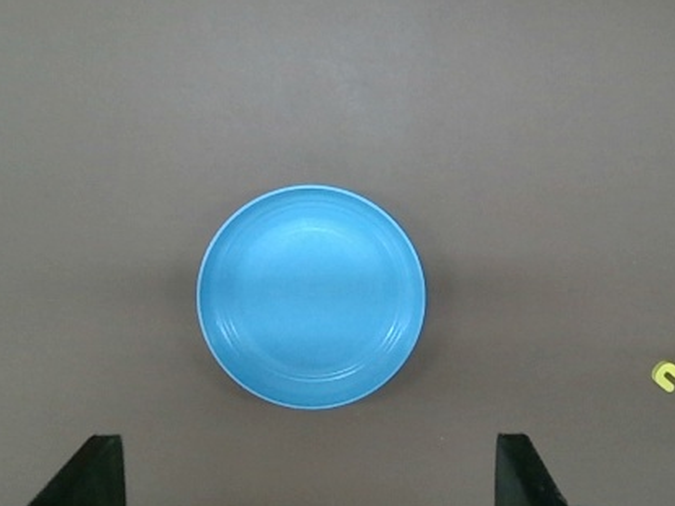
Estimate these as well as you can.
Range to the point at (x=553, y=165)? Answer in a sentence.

I'd say 555 millimeters.

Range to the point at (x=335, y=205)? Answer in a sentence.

I'd say 552 millimeters.

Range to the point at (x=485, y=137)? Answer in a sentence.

I'd say 551 millimeters.

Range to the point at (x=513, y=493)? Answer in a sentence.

I'd say 135 millimeters.

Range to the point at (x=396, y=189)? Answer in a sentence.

I'd say 559 millimeters.

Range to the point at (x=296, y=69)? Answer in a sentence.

I'd say 542 millimeters.

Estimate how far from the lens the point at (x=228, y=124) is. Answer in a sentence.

I'd estimate 550 millimeters.

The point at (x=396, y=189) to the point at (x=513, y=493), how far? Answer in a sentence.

It's about 437 millimeters.

